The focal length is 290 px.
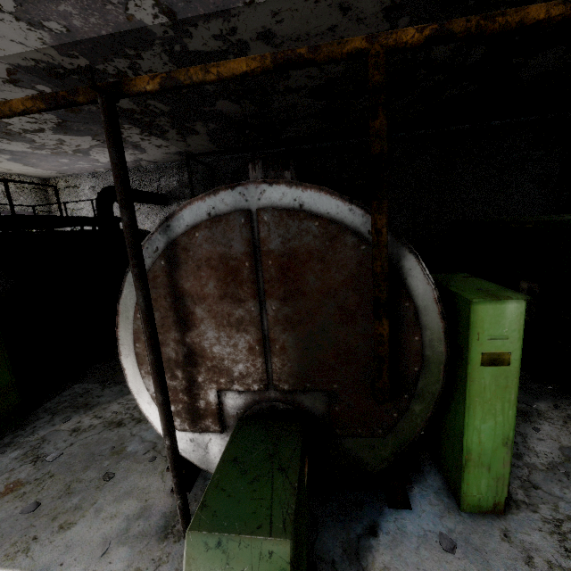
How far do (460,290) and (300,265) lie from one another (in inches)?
68.5

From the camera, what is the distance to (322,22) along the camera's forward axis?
5.29m

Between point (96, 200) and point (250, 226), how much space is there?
10.8m

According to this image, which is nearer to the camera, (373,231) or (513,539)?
(373,231)

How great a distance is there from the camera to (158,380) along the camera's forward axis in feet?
9.04

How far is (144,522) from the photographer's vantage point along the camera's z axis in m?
3.38

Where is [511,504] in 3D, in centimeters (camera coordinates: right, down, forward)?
(256, 248, 323)

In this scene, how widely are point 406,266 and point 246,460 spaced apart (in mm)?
2273

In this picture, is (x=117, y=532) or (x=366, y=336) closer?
(x=366, y=336)

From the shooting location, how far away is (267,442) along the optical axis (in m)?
2.67

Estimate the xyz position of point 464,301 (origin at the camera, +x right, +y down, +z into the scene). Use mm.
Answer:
(1784, 156, 2848)

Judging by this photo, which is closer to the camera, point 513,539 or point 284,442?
point 284,442

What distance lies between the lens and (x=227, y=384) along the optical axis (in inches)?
126

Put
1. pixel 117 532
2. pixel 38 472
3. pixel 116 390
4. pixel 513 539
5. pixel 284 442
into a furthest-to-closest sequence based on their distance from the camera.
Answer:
pixel 116 390
pixel 38 472
pixel 117 532
pixel 513 539
pixel 284 442

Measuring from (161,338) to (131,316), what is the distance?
0.44m

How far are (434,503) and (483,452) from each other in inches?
35.2

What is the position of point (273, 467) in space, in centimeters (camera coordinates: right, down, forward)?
(-10, 153, 239)

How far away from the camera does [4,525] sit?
3475 millimetres

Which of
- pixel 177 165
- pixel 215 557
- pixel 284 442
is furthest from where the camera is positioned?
pixel 177 165

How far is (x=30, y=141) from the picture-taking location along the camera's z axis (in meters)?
9.98

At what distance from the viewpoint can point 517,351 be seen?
274 centimetres

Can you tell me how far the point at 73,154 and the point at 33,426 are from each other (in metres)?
11.2

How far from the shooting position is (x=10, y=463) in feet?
14.7
